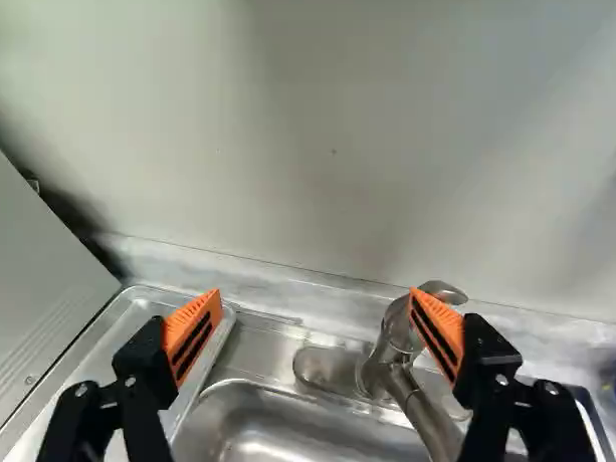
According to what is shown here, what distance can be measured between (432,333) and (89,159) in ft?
1.483

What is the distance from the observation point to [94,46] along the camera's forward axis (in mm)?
229

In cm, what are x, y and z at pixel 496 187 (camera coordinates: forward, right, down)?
(22.6, 18.2, -4.2)

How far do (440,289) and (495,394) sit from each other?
0.125m

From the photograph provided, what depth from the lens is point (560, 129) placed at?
0.183 metres

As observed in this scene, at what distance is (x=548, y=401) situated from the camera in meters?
0.088

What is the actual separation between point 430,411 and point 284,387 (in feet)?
0.732

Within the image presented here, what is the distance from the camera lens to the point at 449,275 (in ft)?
1.041

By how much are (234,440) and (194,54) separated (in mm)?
577

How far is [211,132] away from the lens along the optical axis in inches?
10.28

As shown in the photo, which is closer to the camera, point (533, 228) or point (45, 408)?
point (533, 228)

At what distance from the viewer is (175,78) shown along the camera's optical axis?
233mm

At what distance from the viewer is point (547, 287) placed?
0.947ft

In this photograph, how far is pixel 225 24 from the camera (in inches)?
7.65

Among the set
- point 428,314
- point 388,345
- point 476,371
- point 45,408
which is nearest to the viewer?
point 476,371

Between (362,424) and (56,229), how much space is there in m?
0.509

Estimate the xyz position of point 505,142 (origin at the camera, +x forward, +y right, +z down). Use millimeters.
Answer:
(199, 168, -75)

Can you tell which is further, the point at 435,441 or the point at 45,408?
the point at 45,408

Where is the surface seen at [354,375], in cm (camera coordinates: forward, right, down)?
(34.0, 6.8, 21.1)

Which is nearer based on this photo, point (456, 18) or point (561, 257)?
point (456, 18)

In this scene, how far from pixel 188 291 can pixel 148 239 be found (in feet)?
0.387

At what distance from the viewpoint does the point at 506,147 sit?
201 millimetres

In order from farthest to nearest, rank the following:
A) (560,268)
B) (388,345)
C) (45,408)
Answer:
1. (45,408)
2. (560,268)
3. (388,345)
